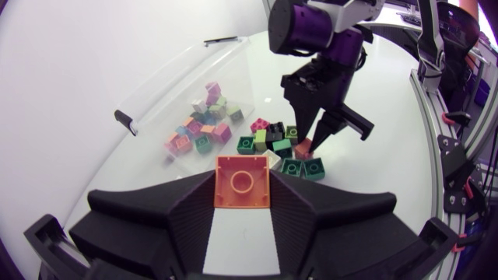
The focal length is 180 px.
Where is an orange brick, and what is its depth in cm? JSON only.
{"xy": [242, 183], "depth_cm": 9.8}
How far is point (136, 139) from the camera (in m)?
0.523
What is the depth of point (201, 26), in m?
0.777
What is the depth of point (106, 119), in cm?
50.1
